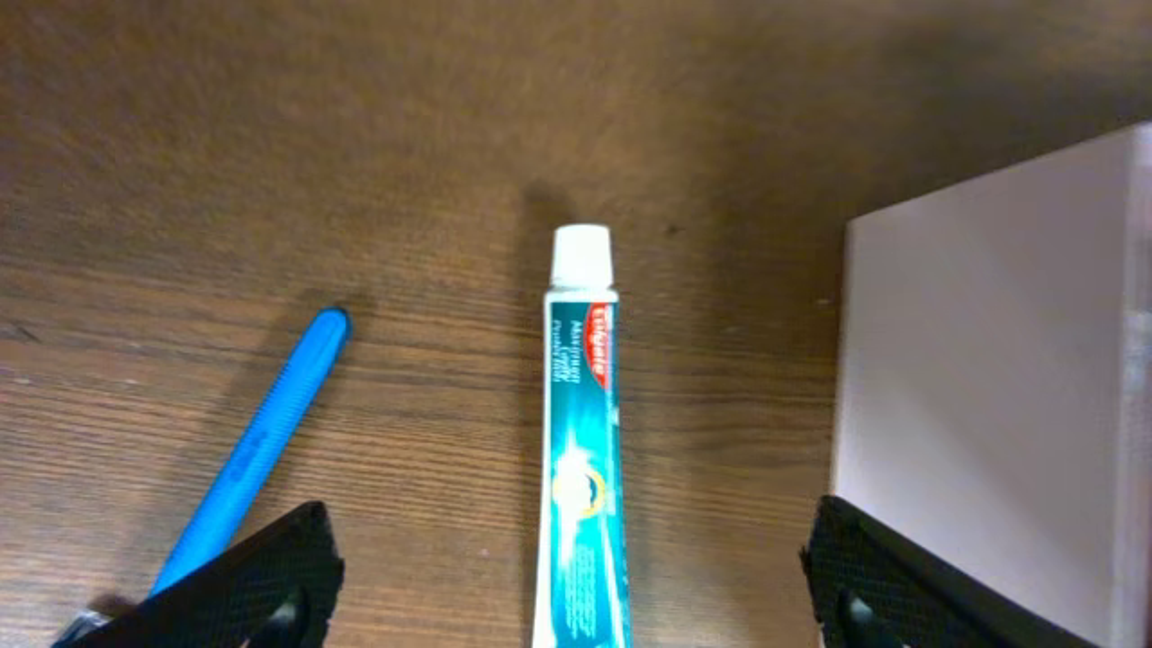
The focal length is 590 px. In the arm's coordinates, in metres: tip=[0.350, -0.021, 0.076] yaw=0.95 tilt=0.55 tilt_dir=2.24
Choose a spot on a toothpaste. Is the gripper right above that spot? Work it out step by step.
Toothpaste: at (582, 567)
Spot straight below the gripper: (526, 451)
Gap right in the picture ≈ 0.015 m
Gap up in the picture ≈ -0.031 m
Picture right, in the arm's axes = (cos(yaw), sin(yaw)) = (cos(0.95), sin(0.95)) = (0.582, 0.813)
Picture up, in the arm's axes = (-sin(yaw), cos(yaw)) = (-0.813, 0.582)
Move = gap right × picture right + gap up × picture up = 0.015 × (0.582, 0.813) + (-0.031) × (-0.813, 0.582) = (0.034, -0.006) m
Target = tip + move = (0.350, -0.021) + (0.034, -0.006) = (0.384, -0.027) m
Distance to move = √(0.034² + (-0.006)²) = 0.035 m
Lined up (within 0.02 m)? 0.035 ≥ 0.02, so no
